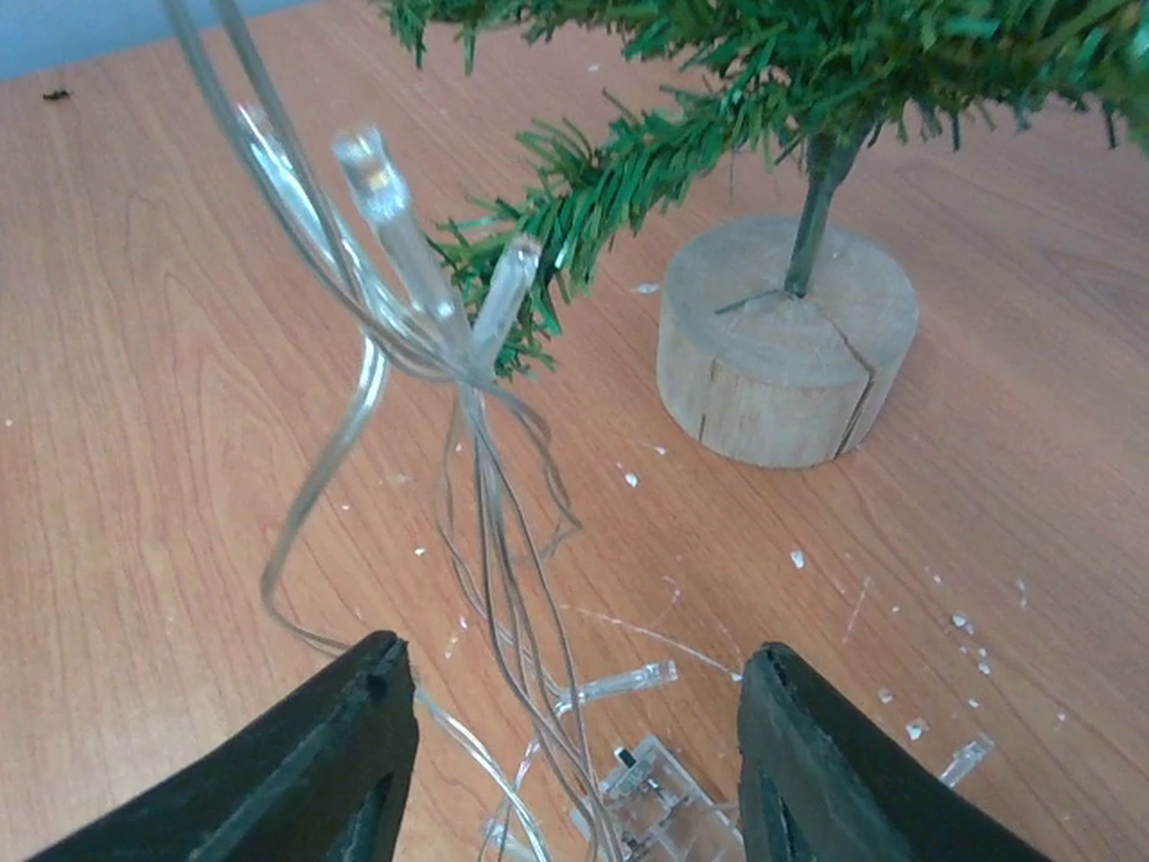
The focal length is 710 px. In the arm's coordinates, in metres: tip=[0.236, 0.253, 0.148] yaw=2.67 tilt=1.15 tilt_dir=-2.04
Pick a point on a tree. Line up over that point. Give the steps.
Tree: pixel (808, 76)
Where the gripper would land: (596, 831)
Error right in the picture ≈ 0.058 m
Error up in the picture ≈ 0.146 m
Picture right, in the arm's axes = (cos(yaw), sin(yaw)) = (cos(2.67), sin(2.67)) = (-0.891, 0.454)
Picture up, in the arm's axes = (-sin(yaw), cos(yaw)) = (-0.454, -0.891)
Move = error right × picture right + error up × picture up = 0.058 × (-0.891, 0.454) + 0.146 × (-0.454, -0.891) = (-0.118, -0.104) m
Goal = tip + move = (0.236, 0.253) + (-0.118, -0.104) = (0.118, 0.149) m
Distance to move = √((-0.118)² + (-0.104)²) = 0.157 m
Lined up before moving (within 0.02 m)? 0.157 ≥ 0.02, so no
